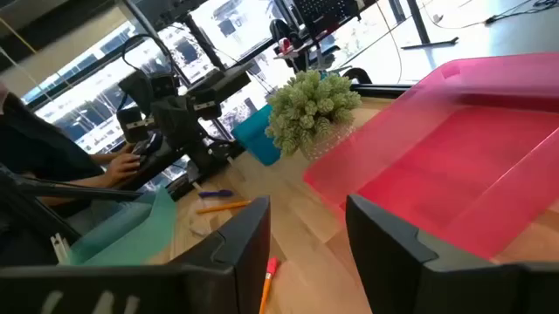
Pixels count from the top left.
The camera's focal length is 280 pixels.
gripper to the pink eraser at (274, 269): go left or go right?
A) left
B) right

A) left

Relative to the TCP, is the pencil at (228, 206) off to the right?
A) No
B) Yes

A) No

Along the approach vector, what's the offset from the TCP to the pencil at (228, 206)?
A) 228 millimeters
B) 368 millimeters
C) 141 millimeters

B) 368 millimeters

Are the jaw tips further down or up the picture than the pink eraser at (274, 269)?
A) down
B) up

B) up

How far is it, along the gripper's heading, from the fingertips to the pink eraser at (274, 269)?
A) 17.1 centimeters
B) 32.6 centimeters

A) 17.1 centimeters

